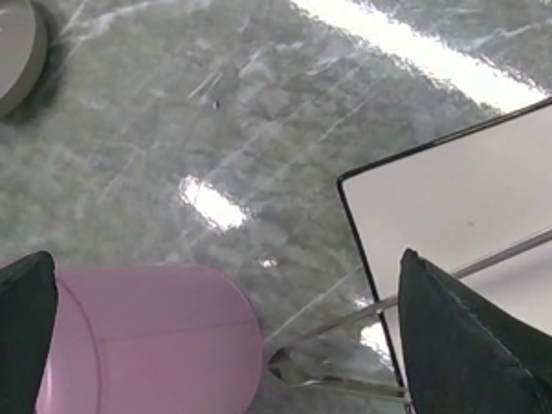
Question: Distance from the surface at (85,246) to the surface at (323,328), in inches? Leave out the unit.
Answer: 7.6

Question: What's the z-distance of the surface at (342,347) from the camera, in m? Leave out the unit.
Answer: 0.407

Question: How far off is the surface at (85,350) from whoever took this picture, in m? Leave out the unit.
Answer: 0.311

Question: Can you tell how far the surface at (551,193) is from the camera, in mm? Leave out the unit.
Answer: 346

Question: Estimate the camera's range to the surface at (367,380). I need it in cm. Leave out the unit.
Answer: 39.9

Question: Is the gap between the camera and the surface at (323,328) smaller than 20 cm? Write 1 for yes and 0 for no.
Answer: 0

